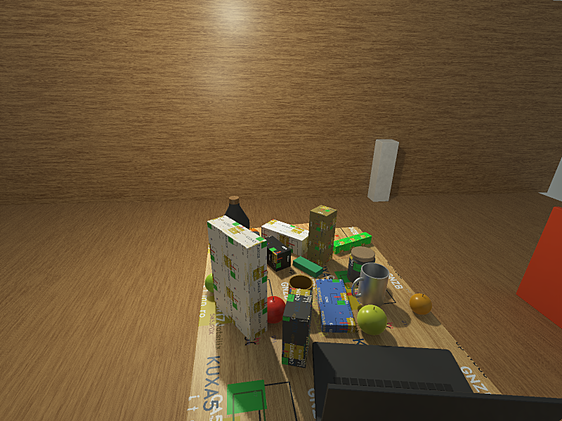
- I'd like to know how much farther the spot at pixel (192, 326) is than the block at (308, 266) from where the camera is. Answer in cm. No need to be exact.
- 98cm
- Next: the spot at pixel (491, 371) or the box at (287, 236), which is closer to the camera?
- the box at (287, 236)
- Where along the depth axis is the mug at (371, 285), counting from the camera? Answer in cm. No need to be exact.
- 87cm
